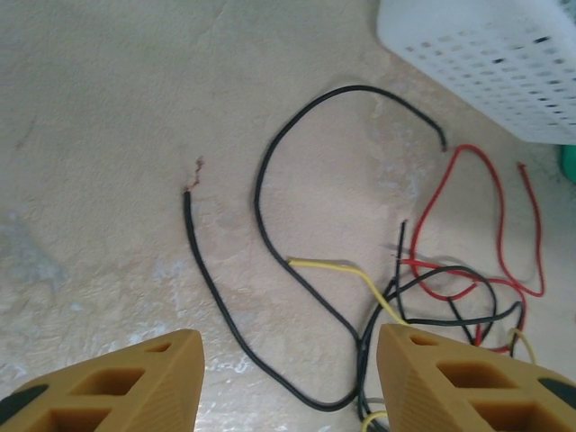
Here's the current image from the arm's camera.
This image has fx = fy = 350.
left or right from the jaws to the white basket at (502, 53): right
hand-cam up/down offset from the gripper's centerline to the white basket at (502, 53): 0.067 meters up
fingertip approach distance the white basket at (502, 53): 0.140 meters
